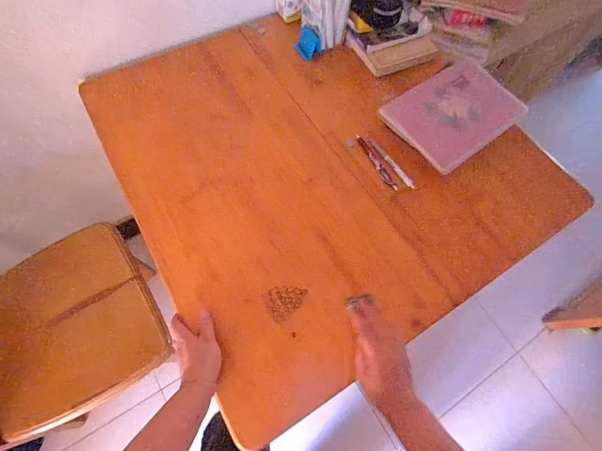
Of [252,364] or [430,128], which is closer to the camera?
[252,364]

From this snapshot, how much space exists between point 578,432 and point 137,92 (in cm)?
181.2

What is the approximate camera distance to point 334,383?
1.474 feet

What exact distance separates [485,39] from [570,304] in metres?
1.029

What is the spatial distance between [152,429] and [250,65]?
0.708m

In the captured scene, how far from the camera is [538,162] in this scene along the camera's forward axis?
605 mm

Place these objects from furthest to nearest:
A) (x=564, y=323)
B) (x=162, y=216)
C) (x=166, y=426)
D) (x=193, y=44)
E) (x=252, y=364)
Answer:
(x=564, y=323) → (x=193, y=44) → (x=162, y=216) → (x=252, y=364) → (x=166, y=426)

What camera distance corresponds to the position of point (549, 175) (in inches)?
23.81

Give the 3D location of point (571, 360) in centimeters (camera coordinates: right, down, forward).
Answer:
(101.0, 50.5, 114.1)

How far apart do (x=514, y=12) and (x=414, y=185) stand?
0.546 metres

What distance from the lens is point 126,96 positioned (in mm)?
641

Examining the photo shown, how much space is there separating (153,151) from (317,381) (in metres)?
0.509

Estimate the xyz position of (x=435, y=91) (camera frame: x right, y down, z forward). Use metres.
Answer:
(0.276, -0.275, 0.630)

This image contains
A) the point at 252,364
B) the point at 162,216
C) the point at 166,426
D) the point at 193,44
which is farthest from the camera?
the point at 193,44

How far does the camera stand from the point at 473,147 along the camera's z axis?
0.591 meters

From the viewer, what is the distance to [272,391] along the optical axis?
44.9 cm

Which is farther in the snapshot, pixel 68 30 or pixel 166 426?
pixel 68 30

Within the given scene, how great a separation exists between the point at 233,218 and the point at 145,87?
355 millimetres

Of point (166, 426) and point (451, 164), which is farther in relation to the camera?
point (451, 164)

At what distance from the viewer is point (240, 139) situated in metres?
0.637

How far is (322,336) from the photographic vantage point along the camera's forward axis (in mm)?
479

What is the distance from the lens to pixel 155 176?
0.575 metres

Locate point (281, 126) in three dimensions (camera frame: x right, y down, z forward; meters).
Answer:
(-0.042, -0.209, 0.648)
